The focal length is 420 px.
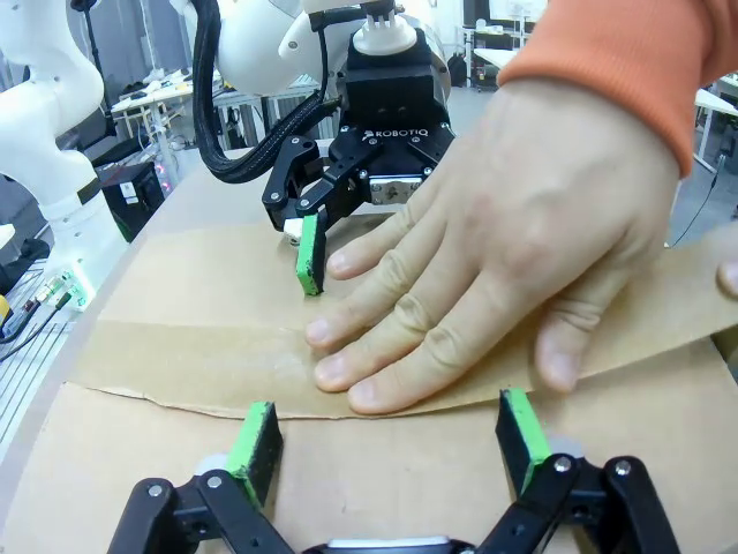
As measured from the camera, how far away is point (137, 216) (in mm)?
1688

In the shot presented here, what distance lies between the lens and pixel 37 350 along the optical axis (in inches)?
20.59

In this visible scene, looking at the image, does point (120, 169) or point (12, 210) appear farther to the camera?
point (12, 210)

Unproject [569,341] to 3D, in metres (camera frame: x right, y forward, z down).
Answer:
(0.072, 0.139, 0.020)

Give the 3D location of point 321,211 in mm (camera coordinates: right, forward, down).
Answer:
(-27, 225, -41)

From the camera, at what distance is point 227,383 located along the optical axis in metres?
0.173

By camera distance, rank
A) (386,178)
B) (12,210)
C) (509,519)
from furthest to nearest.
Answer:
(12,210)
(386,178)
(509,519)

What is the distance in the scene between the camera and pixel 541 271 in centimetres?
11.9

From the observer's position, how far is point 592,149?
10.9 cm

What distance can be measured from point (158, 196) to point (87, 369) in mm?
1868

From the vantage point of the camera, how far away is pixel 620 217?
11.1 cm

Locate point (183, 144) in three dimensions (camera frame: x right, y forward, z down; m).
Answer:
(-0.959, 1.928, -0.727)

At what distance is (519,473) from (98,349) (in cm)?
21.1

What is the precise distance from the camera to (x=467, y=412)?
155 millimetres

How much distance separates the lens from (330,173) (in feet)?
0.729

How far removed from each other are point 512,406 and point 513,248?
0.048m

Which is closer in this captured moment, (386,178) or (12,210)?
(386,178)

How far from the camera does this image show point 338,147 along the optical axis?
0.234m

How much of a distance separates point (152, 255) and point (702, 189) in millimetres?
3344

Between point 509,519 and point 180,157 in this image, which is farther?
point 180,157

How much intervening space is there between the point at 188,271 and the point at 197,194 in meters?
0.391

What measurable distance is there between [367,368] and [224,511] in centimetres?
8.6

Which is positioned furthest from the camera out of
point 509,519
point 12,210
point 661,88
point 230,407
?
point 12,210
